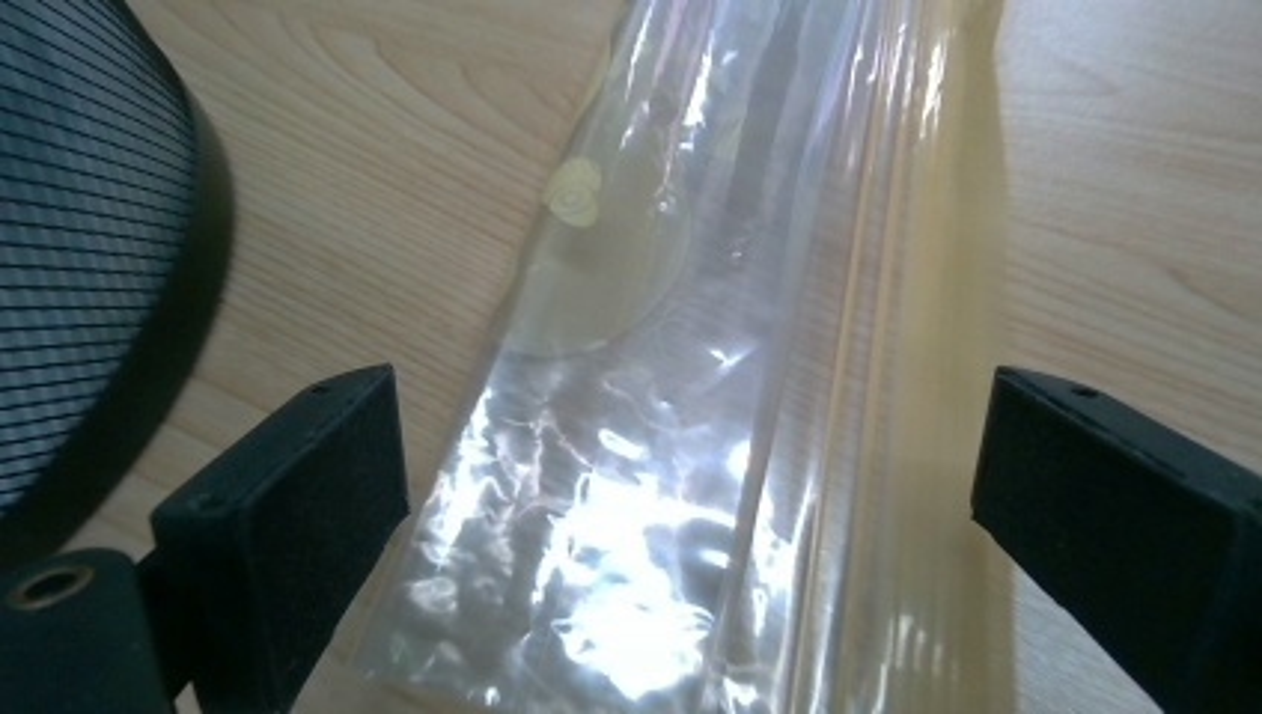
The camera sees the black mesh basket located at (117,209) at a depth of 12.0 cm.
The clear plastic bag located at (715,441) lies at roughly 12.0 cm from the camera.
